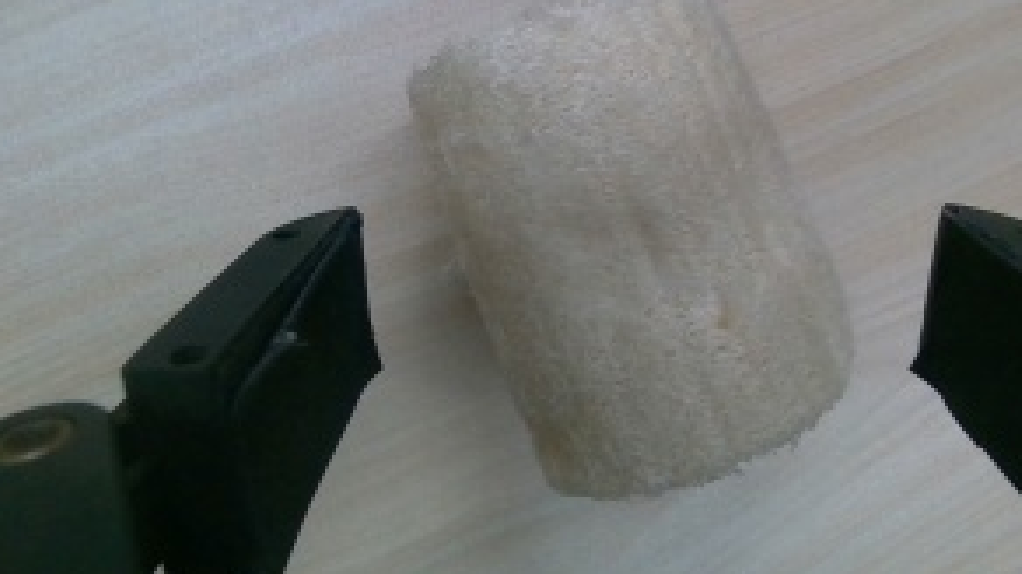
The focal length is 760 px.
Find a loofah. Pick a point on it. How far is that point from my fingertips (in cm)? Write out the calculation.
Where the fingertips would meet: pixel (639, 253), depth ~ 11.4 cm
Loofah: pixel (638, 250), depth ~ 11.6 cm
Forward = object depth - fingertip depth = 11.6 - 11.4 = 0.2 cm
Right of the fingertips ~ 0.0 cm
Down from the fingertips ~ 0.0 cm
Total distance = sqrt(forward**2 + right**2 + down**2) = sqrt(0.2**2 + 0.0**2 + 0.0**2) = 0.2 cm
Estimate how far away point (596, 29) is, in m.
0.115
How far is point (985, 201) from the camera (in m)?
0.199
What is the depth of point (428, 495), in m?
0.172
